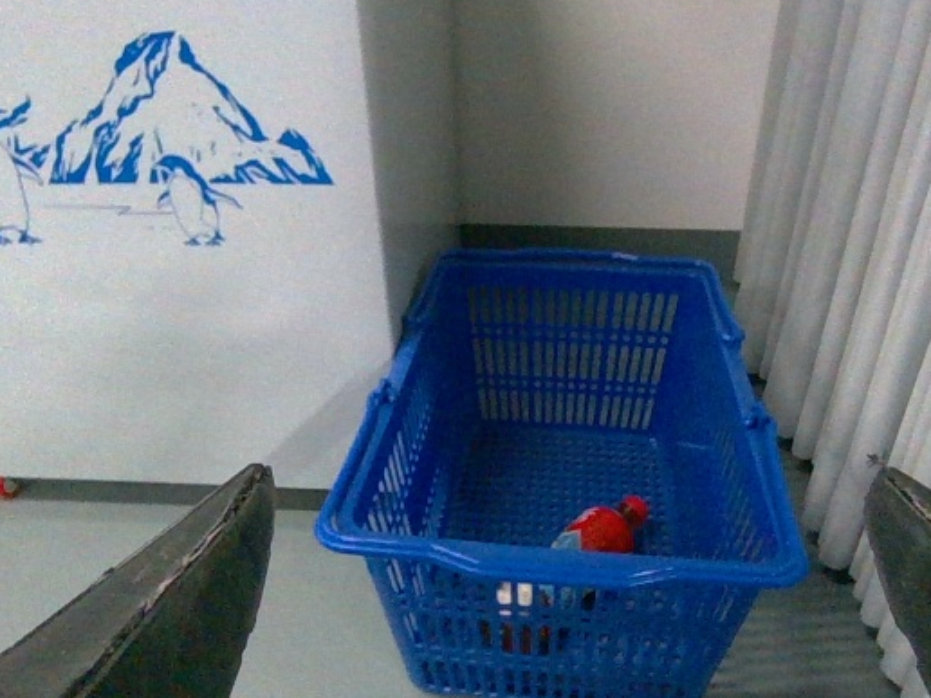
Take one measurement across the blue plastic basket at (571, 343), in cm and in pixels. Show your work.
Physical size ≈ 34.3 cm
Edge pixels: (345, 461), (789, 498)
Apparent size = √((789 − 345)² + (498 − 461)²) = 446 px
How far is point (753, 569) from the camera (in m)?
0.488
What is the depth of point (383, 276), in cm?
64.9
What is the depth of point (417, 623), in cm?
60.8
